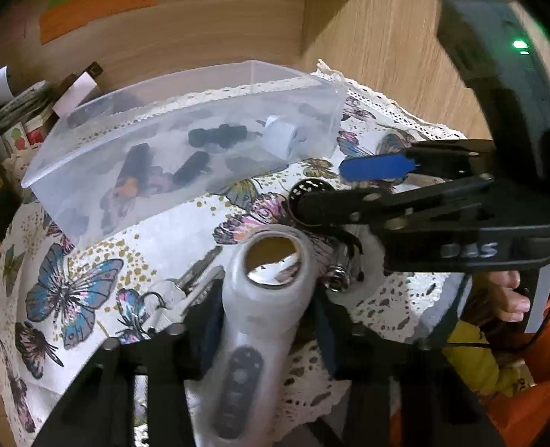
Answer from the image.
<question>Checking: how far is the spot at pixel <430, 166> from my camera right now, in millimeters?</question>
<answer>126</answer>
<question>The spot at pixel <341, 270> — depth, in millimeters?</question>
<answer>121</answer>
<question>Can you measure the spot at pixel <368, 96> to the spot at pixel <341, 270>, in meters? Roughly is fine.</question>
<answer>0.37</answer>
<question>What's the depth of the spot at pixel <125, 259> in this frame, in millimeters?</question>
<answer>128</answer>
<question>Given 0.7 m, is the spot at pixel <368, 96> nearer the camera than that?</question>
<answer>yes</answer>
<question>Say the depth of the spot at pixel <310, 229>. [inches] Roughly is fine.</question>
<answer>6</answer>
